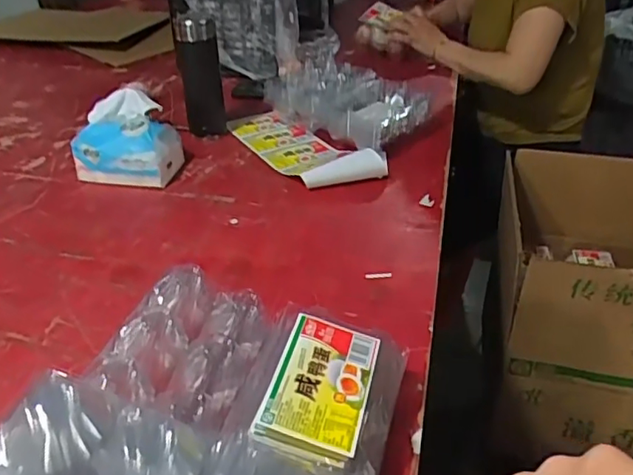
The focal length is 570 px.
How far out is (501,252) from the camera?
4.445ft

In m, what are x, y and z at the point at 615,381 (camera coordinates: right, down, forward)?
(0.476, 0.229, 0.910)

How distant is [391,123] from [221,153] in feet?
0.96

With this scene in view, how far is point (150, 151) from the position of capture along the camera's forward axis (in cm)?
82.3

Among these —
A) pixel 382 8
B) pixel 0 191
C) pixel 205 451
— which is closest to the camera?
pixel 205 451

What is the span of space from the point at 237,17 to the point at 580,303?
36.60 inches

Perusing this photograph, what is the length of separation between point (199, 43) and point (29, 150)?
339mm

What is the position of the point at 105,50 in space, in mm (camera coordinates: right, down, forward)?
(-573, -509, 1558)

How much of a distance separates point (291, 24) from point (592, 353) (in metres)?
0.87

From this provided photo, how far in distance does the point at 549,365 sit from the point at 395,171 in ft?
1.30

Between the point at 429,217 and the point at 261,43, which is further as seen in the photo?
the point at 261,43

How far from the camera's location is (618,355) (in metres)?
0.87

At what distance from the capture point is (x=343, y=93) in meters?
1.00

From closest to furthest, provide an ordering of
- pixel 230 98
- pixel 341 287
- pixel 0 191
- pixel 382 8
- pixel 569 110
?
pixel 341 287 < pixel 0 191 < pixel 230 98 < pixel 569 110 < pixel 382 8

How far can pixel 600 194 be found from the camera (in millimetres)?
1297

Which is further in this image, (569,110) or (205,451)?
(569,110)

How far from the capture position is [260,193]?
823 mm

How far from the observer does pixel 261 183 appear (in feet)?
2.80

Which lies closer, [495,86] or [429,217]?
[429,217]

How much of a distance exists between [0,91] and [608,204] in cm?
138.5

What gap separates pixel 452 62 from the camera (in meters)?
1.42

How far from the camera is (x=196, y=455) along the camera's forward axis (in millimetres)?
308

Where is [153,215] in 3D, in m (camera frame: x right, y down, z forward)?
(-0.221, -0.030, 0.777)
